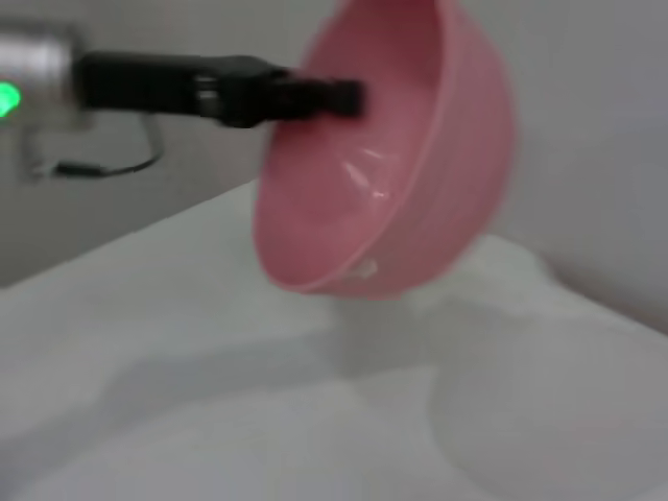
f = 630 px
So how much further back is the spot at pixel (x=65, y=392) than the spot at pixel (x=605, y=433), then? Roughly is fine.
16 cm.
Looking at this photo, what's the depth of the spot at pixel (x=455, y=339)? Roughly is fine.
49 cm.
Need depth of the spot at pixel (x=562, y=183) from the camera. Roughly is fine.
50 cm.
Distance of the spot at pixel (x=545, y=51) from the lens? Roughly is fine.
44 cm.
